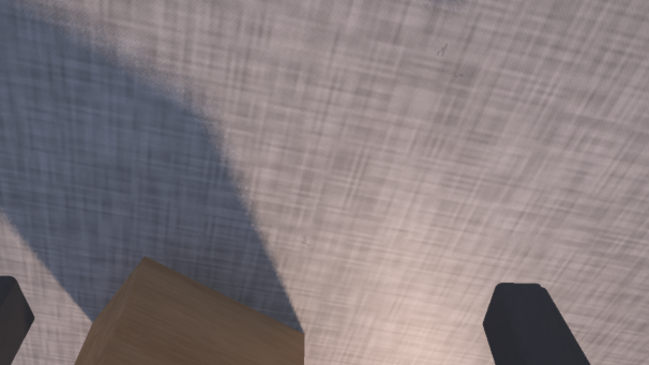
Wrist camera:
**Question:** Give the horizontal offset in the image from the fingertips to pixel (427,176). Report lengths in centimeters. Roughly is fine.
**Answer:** Right: 4 cm.

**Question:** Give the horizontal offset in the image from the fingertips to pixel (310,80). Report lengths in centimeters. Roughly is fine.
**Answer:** Right: 1 cm.

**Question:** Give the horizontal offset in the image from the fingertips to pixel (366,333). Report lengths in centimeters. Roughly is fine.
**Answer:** Right: 3 cm.

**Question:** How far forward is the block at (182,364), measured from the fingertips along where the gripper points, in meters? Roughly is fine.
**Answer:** 0.01 m.

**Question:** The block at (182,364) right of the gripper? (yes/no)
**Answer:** No.

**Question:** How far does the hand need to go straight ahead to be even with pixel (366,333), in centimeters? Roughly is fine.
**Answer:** 4 cm.

